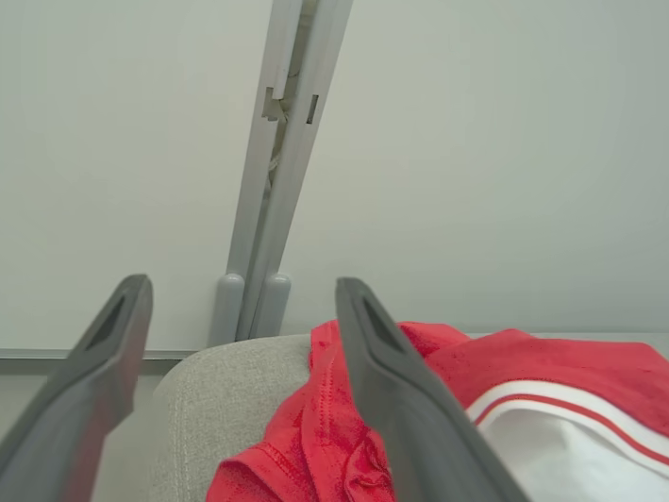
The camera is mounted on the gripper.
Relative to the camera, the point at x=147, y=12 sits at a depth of 469 mm.
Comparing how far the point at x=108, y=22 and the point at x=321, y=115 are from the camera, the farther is the point at x=321, y=115.
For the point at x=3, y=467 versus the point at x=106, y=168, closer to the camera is the point at x=3, y=467.
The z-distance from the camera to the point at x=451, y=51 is 605 mm.
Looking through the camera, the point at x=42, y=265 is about 561 mm away.
